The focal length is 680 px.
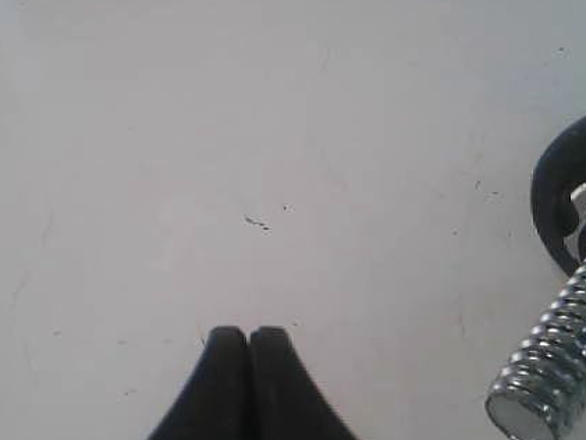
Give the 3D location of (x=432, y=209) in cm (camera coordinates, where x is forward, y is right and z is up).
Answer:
(32.1, 6.3, 0.5)

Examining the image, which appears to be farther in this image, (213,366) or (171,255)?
(171,255)

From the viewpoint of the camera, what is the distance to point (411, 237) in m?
0.31

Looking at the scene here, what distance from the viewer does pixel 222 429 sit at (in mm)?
83

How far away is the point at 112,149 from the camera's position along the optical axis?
14.29 inches

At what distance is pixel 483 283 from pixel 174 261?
0.13 m

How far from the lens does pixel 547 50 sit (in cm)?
40.9

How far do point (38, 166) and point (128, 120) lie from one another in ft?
0.19

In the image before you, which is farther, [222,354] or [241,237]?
[241,237]

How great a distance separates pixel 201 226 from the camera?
31.9cm

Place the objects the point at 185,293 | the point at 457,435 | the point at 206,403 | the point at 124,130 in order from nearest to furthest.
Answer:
the point at 206,403, the point at 457,435, the point at 185,293, the point at 124,130

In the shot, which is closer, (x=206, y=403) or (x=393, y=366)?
(x=206, y=403)

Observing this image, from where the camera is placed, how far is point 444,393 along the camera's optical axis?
0.26 m

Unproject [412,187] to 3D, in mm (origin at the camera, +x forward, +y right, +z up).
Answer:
(332, 57, 16)

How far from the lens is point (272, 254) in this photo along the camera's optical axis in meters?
0.30

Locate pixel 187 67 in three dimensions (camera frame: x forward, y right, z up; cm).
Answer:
(41.9, -6.6, 9.5)

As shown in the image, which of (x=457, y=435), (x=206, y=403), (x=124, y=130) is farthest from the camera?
(x=124, y=130)

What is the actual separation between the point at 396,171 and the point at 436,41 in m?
0.13

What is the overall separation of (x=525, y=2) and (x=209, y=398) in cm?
43.2

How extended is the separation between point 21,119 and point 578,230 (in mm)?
296

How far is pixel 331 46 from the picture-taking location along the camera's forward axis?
16.89 inches

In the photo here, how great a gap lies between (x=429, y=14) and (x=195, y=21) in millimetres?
155

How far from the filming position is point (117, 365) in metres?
0.27
